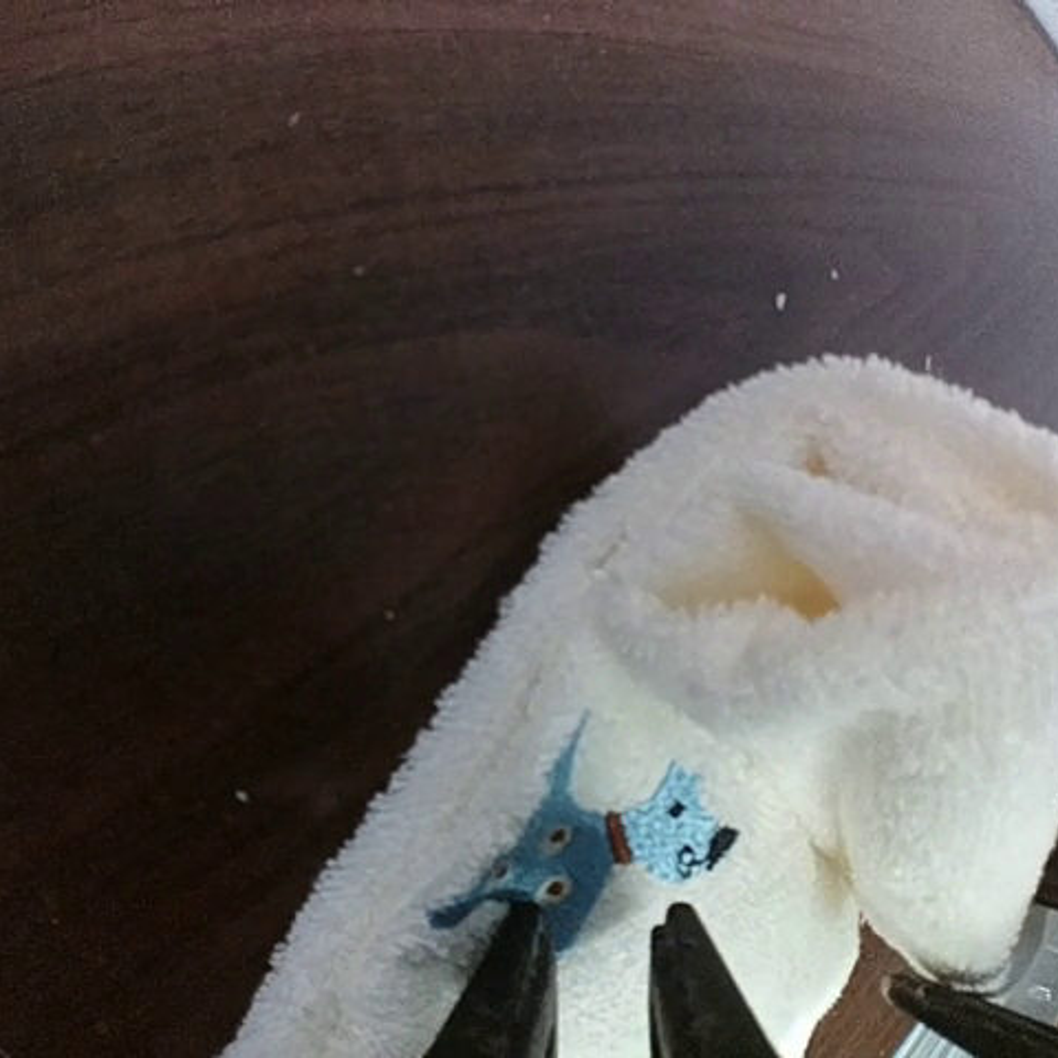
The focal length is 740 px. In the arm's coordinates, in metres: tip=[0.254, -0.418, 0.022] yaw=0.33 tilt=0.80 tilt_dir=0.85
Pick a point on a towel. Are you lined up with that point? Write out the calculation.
Towel: at (776, 695)
Going straight down, the gripper lands at: (591, 928)
Error right in the image ≈ 0.010 m
Error up in the image ≈ 0.037 m
Image right, in the arm's axes = (cos(yaw), sin(yaw)) = (cos(0.33), sin(0.33)) = (0.946, 0.324)
Image up, in the arm's axes = (-sin(yaw), cos(yaw)) = (-0.324, 0.946)
Move = error right · image right + error up · image up = 0.010 · (0.946, 0.324) + 0.037 · (-0.324, 0.946) = (-0.003, 0.038) m
New position = tip + move = (0.254, -0.418) + (-0.003, 0.038) = (0.251, -0.380) m
Length of the move = √((-0.003)² + 0.038²) = 0.038 m
Lined up (within 0.02 m)? 0.038 ≥ 0.02, so no
